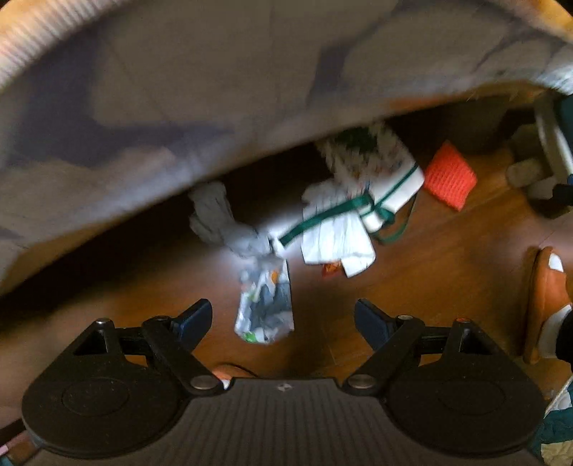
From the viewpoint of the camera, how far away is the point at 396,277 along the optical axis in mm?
388

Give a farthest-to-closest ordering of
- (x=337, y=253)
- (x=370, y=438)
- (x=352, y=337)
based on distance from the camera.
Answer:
(x=352, y=337) → (x=337, y=253) → (x=370, y=438)

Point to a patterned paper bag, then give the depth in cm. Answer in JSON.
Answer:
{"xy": [376, 169], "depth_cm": 37.1}

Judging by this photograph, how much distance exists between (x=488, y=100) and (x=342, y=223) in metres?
0.450

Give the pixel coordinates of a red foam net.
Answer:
[449, 176]

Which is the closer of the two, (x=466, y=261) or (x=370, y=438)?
(x=370, y=438)

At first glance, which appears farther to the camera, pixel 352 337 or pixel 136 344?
pixel 352 337

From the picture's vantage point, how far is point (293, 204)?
0.393 meters

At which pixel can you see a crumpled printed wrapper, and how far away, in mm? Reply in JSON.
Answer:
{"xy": [265, 308], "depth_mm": 344}

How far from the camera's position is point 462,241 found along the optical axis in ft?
1.262

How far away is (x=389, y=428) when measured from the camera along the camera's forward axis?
0.138ft

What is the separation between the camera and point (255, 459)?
36mm

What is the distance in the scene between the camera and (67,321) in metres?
0.403

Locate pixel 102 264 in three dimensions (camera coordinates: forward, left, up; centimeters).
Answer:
(40.4, 32.6, -4.7)

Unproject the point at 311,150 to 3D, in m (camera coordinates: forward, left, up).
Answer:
(0.394, -0.042, 0.133)

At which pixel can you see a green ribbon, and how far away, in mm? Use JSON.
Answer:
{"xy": [326, 214], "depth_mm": 364}

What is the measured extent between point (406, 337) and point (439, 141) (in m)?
0.433

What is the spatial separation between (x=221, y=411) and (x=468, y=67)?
0.662 ft

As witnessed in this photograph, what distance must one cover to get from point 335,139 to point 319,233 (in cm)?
14.4

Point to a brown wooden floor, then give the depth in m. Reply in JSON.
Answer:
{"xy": [448, 258], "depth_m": 0.385}

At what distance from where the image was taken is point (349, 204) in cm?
34.4

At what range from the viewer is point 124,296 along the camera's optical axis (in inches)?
15.76
